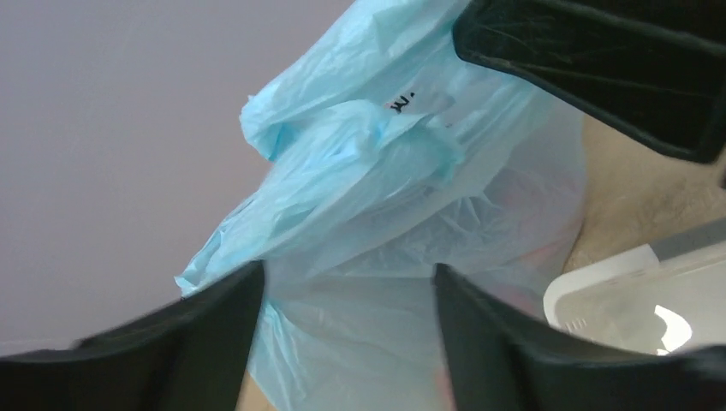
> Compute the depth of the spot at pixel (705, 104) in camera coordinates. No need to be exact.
7 cm
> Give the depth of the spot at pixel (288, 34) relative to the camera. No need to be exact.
38 cm
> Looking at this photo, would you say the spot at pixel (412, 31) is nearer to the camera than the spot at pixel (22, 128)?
yes
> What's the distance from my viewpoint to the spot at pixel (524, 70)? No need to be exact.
10 cm
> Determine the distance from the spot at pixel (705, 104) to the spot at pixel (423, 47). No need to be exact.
7 cm
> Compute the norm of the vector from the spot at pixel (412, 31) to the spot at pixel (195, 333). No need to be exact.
10 cm
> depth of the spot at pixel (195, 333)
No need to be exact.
9 cm
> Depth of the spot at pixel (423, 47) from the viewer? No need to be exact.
12 cm
